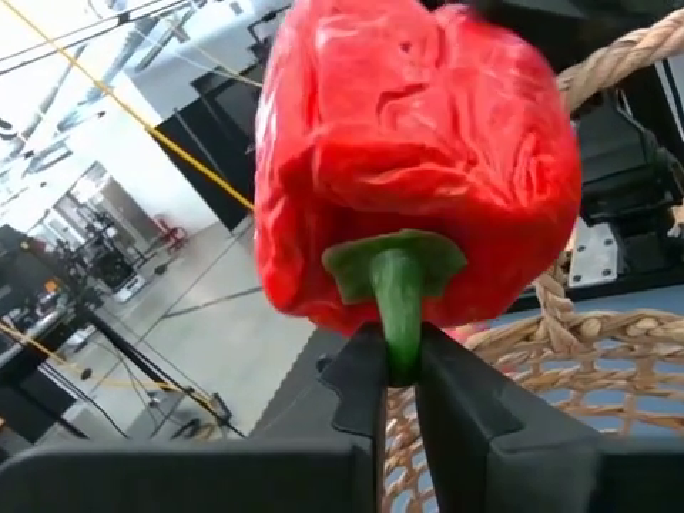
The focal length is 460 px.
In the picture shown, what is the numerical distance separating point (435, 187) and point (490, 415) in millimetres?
48

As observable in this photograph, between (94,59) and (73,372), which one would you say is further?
(94,59)

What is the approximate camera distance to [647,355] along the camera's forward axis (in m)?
0.21

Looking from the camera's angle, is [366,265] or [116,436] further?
[116,436]

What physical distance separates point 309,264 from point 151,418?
3.06 metres

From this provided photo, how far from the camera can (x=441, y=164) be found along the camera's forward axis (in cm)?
9.5

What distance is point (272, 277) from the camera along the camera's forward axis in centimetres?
11.0

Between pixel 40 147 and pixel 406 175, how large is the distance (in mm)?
5095

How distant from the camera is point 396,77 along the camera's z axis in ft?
0.33

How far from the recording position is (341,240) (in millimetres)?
104

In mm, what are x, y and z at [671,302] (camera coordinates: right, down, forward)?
(318, 45, 430)

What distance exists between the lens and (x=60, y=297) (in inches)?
99.29

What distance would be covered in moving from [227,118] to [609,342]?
174.38 inches

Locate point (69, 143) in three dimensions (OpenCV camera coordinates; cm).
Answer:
(-257.4, -107.0, 441.5)

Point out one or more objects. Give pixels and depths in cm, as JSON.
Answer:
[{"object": "pepper", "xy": [411, 157], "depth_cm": 9.3}, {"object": "green stem", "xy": [401, 307], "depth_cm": 9.7}]

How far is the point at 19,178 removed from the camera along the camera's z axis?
416.5cm

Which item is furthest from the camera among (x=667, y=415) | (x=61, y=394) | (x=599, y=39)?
(x=61, y=394)

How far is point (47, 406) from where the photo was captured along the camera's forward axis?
2509 mm
